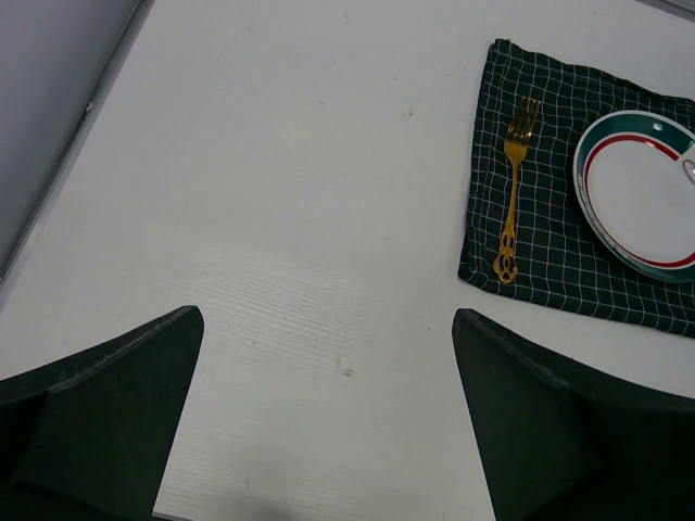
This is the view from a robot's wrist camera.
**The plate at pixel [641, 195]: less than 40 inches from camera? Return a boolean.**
True

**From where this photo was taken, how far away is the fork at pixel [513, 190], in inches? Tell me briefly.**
Roughly 17.0 inches from the viewpoint.

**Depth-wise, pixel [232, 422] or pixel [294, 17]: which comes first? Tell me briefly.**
Pixel [232, 422] is closest.

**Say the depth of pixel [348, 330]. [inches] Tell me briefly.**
Approximately 14.8 inches.

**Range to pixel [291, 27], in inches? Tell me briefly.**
That's 17.6 inches.

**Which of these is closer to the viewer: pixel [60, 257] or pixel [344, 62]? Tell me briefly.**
Pixel [60, 257], it seems.

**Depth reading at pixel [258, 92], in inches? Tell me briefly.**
Looks like 16.6 inches.

